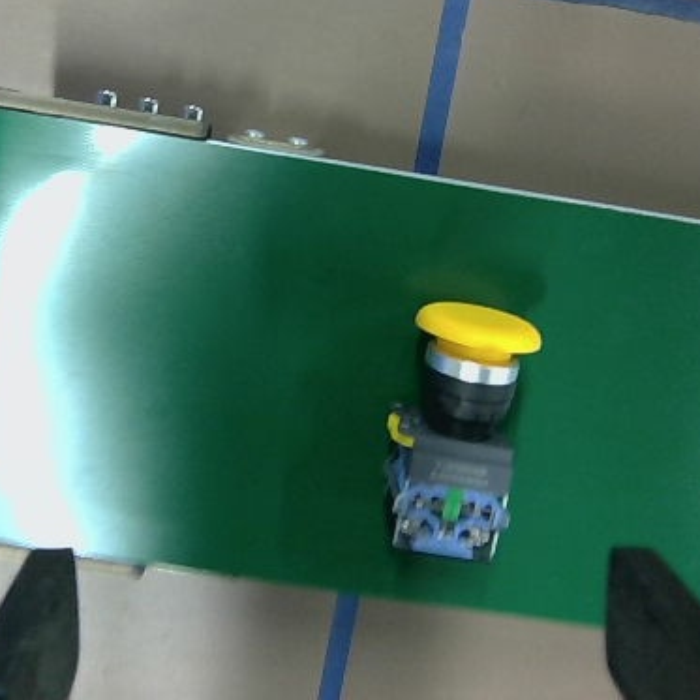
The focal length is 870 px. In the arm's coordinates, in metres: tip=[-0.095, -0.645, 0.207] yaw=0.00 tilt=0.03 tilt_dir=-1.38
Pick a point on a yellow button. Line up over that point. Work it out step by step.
Yellow button: at (471, 333)
Going straight down, the gripper lands at: (317, 367)
Gap right in the picture ≈ 0.050 m
Gap up in the picture ≈ 0.014 m
Picture right, in the arm's axes = (cos(yaw), sin(yaw)) = (cos(0.00), sin(0.00)) = (1.000, 0.000)
Picture up, in the arm's axes = (-sin(yaw), cos(yaw)) = (0.000, 1.000)
Move = gap right × picture right + gap up × picture up = 0.050 × (1.000, 0.000) + 0.014 × (0.000, 1.000) = (0.050, 0.014) m
Target = tip + move = (-0.095, -0.645) + (0.050, 0.014) = (-0.045, -0.631) m
Distance to move = √(0.050² + 0.014²) = 0.052 m
Lined up before moving (within 0.02 m)? 0.052 ≥ 0.02, so no
